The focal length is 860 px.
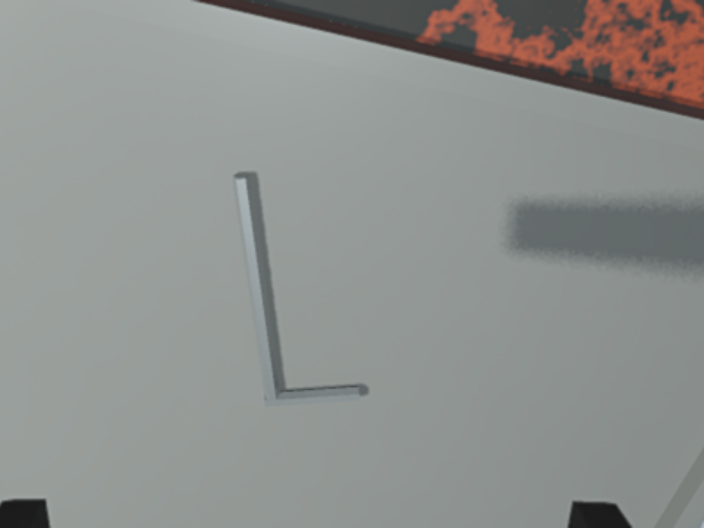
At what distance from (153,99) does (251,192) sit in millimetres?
33

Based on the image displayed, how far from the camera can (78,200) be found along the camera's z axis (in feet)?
0.71

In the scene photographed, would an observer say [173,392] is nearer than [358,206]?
No

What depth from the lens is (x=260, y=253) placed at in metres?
0.22

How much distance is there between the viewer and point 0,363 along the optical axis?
0.790 ft

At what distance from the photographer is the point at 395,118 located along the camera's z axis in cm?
20.8

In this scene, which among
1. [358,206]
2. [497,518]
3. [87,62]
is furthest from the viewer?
[497,518]

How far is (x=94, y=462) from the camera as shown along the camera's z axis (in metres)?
0.26

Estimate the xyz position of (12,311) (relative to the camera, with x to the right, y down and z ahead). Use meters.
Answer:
(-0.093, 0.013, 0.232)

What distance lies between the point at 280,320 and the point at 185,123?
6.2 cm

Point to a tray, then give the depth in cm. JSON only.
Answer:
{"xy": [393, 257], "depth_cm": 22.8}

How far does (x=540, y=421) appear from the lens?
25.9 centimetres

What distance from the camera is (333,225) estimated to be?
223mm

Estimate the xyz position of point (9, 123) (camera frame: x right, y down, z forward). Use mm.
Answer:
(-83, -34, 205)

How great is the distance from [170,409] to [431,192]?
0.10 metres

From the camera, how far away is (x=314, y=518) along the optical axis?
0.908 feet

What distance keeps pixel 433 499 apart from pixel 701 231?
0.12 metres

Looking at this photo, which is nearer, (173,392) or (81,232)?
(81,232)
